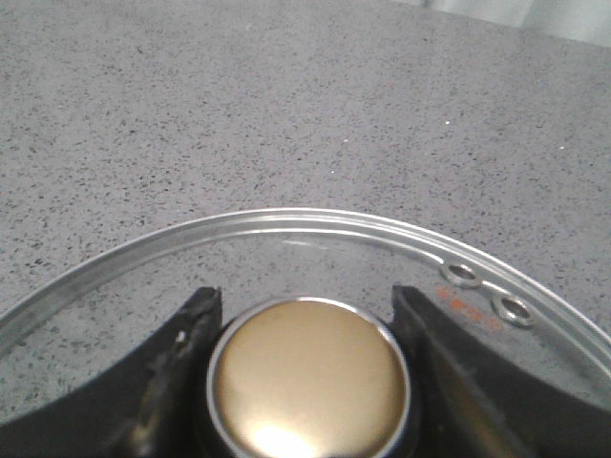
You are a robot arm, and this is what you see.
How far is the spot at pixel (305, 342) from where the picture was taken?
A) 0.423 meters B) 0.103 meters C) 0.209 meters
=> B) 0.103 meters
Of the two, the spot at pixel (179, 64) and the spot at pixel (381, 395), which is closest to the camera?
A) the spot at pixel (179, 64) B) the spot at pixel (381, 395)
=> B) the spot at pixel (381, 395)
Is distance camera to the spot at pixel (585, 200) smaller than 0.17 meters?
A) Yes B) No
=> B) No
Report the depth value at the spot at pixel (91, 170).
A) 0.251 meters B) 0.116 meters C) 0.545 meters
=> A) 0.251 meters
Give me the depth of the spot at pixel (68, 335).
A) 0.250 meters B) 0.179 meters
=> B) 0.179 meters
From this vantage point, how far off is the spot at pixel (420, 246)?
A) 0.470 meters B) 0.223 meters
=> B) 0.223 meters
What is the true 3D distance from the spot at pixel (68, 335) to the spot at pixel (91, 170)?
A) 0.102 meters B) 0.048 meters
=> A) 0.102 meters
